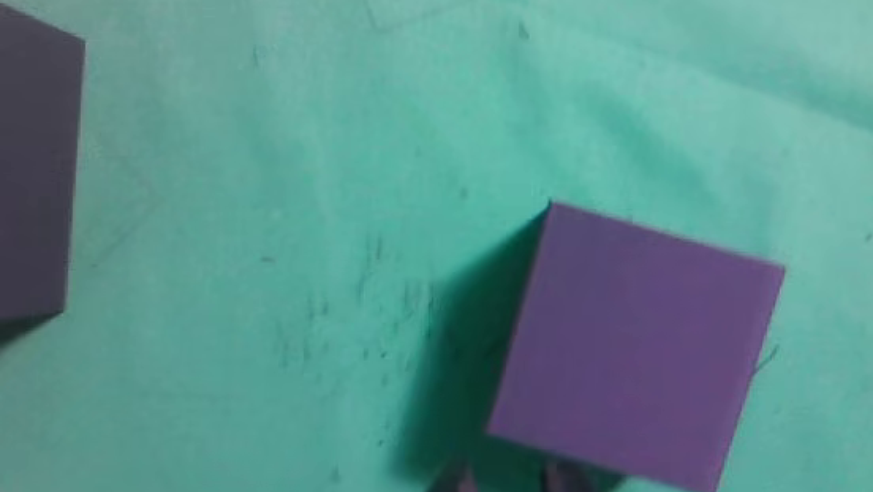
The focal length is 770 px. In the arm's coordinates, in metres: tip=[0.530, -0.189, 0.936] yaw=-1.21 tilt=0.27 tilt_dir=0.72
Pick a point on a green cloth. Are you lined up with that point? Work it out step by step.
Green cloth: at (318, 133)
Where the gripper would land: (521, 362)
Error right in the picture ≈ -0.061 m
Error up in the picture ≈ 0.053 m
Picture right, in the arm's axes = (cos(yaw), sin(yaw)) = (cos(-1.21), sin(-1.21)) = (0.353, -0.936)
Picture up, in the arm's axes = (-sin(yaw), cos(yaw)) = (0.936, 0.353)
Move = error right * picture right + error up * picture up = -0.061 * (0.353, -0.936) + 0.053 * (0.936, 0.353) = (0.028, 0.076) m
New position = tip + move = (0.530, -0.189) + (0.028, 0.076) = (0.558, -0.113) m
Length of the move = sqrt(0.028^2 + 0.076^2) = 0.081 m
Lined up (within 0.02 m)? 0.081 >= 0.02, so no
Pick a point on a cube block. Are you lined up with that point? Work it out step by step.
Cube block: at (636, 348)
Where the gripper would land: (521, 362)
Error right in the picture ≈ 0.026 m
Error up in the picture ≈ 0.003 m
Picture right, in the arm's axes = (cos(yaw), sin(yaw)) = (cos(-1.21), sin(-1.21)) = (0.353, -0.936)
Picture up, in the arm's axes = (-sin(yaw), cos(yaw)) = (0.936, 0.353)
Move = error right * picture right + error up * picture up = 0.026 * (0.353, -0.936) + 0.003 * (0.936, 0.353) = (0.012, -0.023) m
New position = tip + move = (0.530, -0.189) + (0.012, -0.023) = (0.542, -0.212) m
Length of the move = sqrt(0.012^2 + (-0.023)^2) = 0.026 m
Lined up (within 0.02 m)? 0.026 >= 0.02, so no
